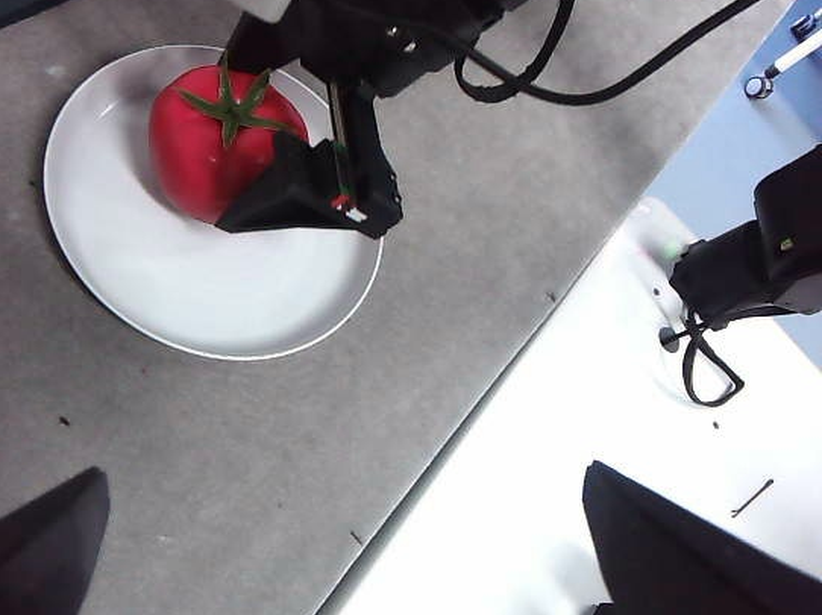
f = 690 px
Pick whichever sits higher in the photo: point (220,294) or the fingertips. Point (220,294)
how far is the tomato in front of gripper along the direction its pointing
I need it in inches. Approximately 9.5 inches
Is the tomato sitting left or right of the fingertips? Left
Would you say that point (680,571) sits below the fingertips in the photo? Yes
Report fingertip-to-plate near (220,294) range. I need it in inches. Approximately 10.4 inches
